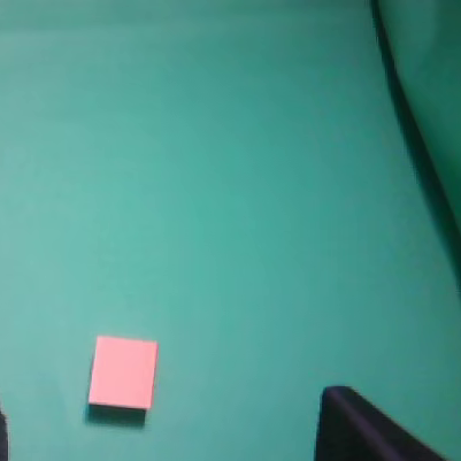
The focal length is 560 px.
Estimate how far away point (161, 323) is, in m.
0.297
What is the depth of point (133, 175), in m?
0.312
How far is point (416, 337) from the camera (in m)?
0.310
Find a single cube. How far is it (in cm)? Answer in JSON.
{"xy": [123, 373], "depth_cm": 26.4}
